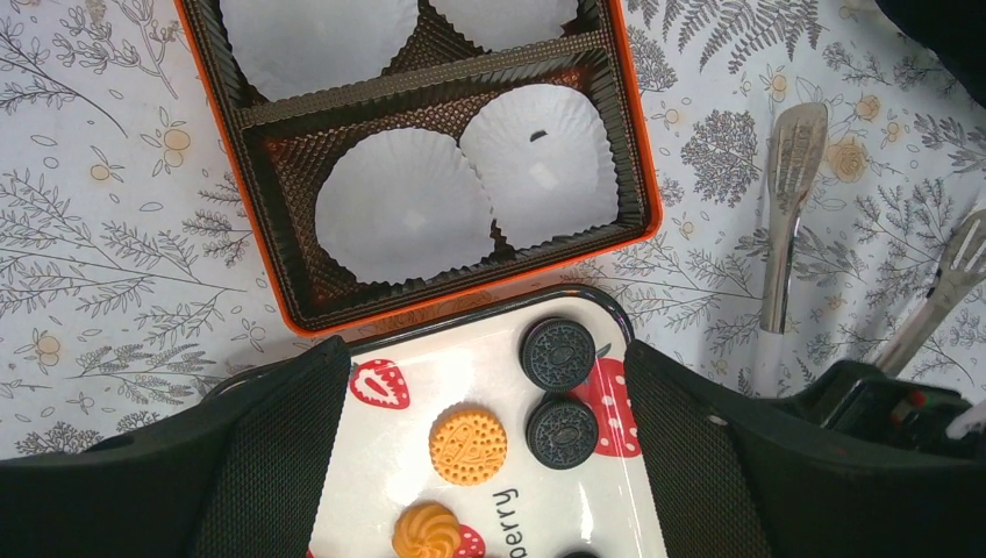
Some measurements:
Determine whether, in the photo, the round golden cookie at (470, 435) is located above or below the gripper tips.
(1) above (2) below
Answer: 2
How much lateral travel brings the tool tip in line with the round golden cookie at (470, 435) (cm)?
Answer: 1.3 centimetres to the left
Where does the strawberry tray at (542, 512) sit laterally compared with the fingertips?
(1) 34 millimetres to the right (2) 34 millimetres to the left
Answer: 1
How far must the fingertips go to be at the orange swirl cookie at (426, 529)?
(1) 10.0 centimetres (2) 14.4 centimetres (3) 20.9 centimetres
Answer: 3
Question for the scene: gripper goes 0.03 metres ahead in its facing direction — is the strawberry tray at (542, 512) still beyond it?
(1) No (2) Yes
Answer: 1
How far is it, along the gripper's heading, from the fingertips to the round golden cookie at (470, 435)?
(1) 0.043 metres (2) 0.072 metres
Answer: 1
